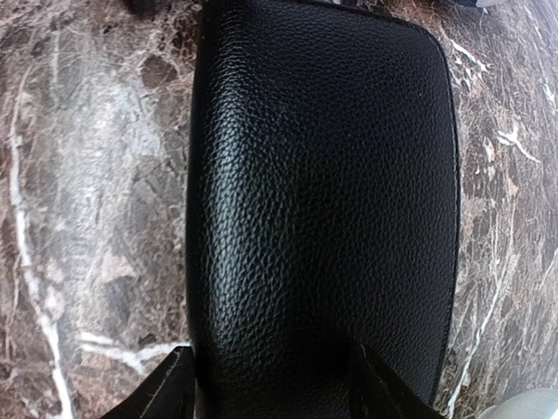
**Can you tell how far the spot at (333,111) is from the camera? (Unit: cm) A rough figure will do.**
10

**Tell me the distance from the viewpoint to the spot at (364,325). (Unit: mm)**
98

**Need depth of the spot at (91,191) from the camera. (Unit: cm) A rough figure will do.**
11

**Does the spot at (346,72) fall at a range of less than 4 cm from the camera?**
no

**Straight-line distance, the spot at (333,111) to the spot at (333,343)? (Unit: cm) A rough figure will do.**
8

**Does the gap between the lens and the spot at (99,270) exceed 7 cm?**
yes

